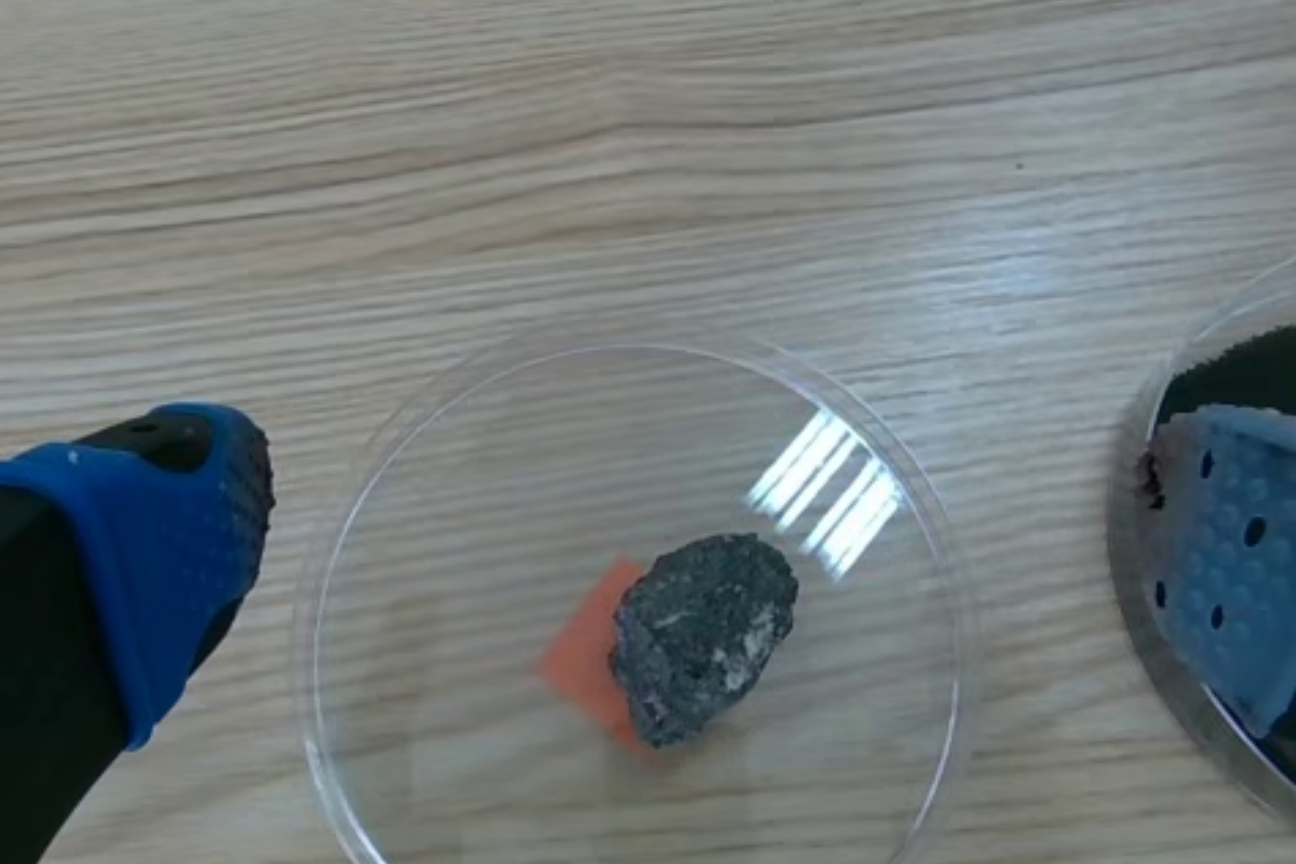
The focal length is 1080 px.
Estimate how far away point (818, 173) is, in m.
0.18
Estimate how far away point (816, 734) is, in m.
0.15
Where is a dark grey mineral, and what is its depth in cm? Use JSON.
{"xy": [704, 619], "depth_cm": 14.2}
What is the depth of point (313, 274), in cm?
18.0
